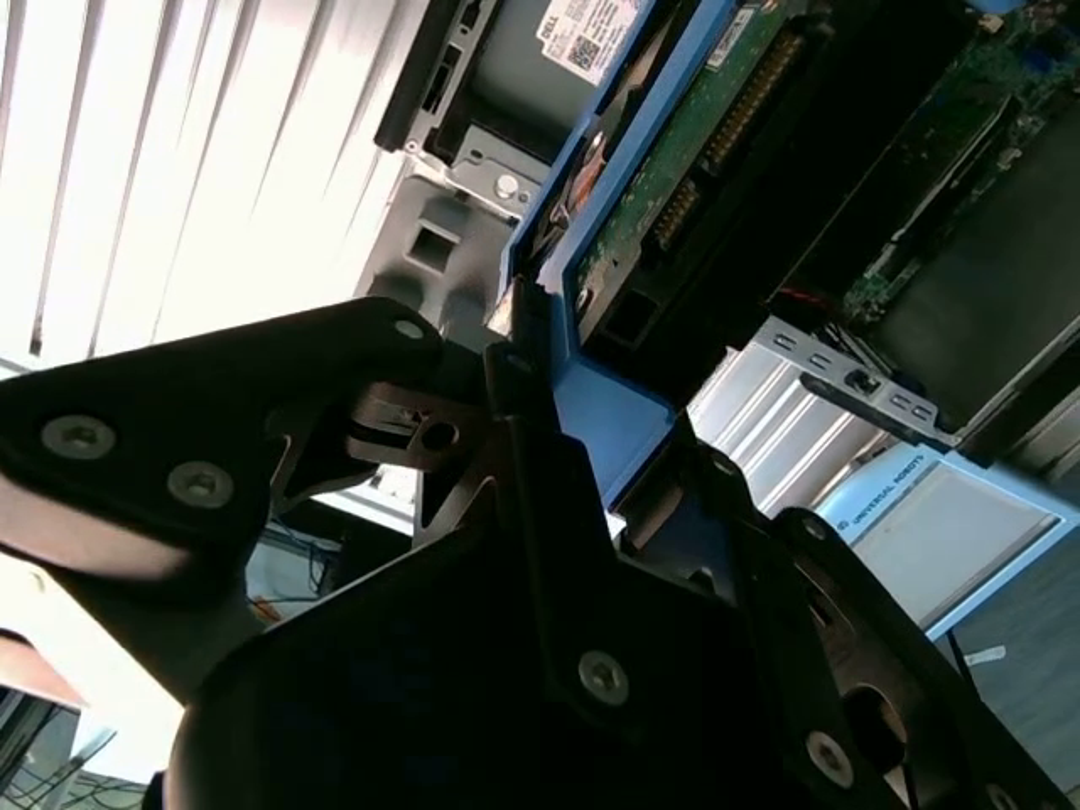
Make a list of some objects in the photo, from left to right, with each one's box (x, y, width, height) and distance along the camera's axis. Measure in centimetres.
- green circuit board: [579, 8, 207, 281]; 12.7 cm
- green circuit board: [842, 2, 238, 322]; 40.1 cm

